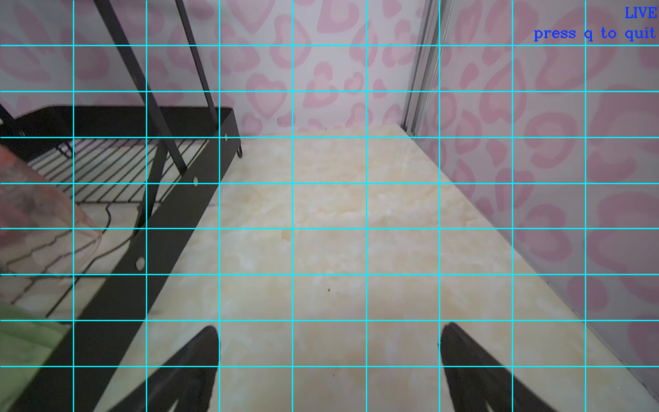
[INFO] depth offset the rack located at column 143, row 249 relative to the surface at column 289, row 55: -0.227 meters
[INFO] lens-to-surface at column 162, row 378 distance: 0.067 meters
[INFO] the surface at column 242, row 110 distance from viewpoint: 0.437 meters
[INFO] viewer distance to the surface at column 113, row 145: 0.362 meters
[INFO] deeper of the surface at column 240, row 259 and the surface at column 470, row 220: the surface at column 470, row 220
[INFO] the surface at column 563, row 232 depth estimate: 0.257 meters
